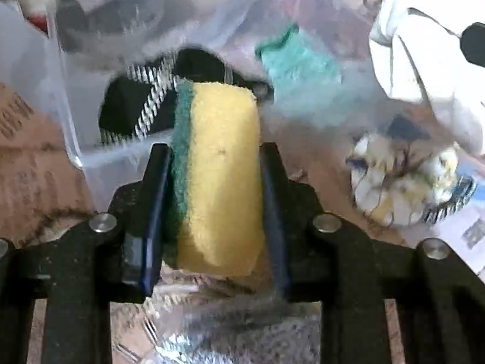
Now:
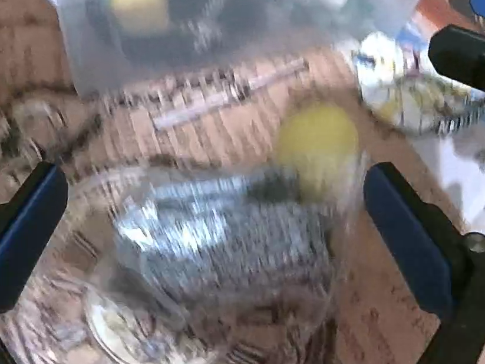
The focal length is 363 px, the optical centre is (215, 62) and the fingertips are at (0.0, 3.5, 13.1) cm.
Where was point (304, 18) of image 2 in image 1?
[302, 126]
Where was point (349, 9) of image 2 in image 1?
[343, 108]
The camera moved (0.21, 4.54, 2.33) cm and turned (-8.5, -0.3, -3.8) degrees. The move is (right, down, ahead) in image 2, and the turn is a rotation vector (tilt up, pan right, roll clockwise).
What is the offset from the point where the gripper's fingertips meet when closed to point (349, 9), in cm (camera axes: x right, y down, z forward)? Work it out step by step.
In image 1: (343, 108)
Lens distortion: too large to triangulate
Depth ≈ 22.8 cm
Right of the camera ≈ 8.9 cm
Down from the camera ≈ -3.5 cm
From the fingertips = (right, down, depth) - fingertips = (8.9, -3.5, 22.8) - (0.0, 3.5, 13.1) = (8.9, -7.0, 9.7) cm
Is that point where the fingertips would close? no
